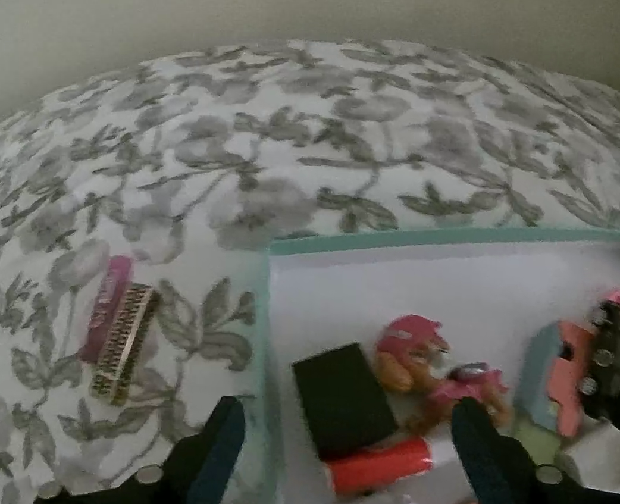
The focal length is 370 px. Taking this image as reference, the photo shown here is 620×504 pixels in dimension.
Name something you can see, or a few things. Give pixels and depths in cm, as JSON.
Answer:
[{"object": "teal-rimmed box", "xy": [262, 316], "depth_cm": 19.3}, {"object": "black block", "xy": [344, 403], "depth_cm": 16.2}]

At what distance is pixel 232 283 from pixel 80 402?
0.454 feet

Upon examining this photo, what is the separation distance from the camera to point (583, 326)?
0.20 m

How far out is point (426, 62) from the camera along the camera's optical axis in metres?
0.37

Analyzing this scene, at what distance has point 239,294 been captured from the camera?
0.23 m

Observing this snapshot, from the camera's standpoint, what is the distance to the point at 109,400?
7.34 inches

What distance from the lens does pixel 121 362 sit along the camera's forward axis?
19.9 centimetres

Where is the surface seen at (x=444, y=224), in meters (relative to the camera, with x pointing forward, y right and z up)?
(0.250, 0.095, 0.021)

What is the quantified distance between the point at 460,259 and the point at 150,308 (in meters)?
0.21

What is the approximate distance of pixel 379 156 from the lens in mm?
282

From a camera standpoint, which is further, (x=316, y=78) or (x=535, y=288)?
(x=316, y=78)

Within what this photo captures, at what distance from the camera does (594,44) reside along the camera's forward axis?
0.36 metres

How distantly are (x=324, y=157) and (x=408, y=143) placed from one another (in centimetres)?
7.1

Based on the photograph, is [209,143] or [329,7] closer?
[209,143]

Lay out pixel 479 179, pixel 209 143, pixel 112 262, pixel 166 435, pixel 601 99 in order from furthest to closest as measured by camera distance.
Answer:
pixel 601 99
pixel 209 143
pixel 479 179
pixel 112 262
pixel 166 435

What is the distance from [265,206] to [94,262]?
14.5 centimetres

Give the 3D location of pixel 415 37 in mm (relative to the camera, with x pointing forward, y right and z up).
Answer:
(430, 134, 302)

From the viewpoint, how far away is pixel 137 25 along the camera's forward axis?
16.14 inches
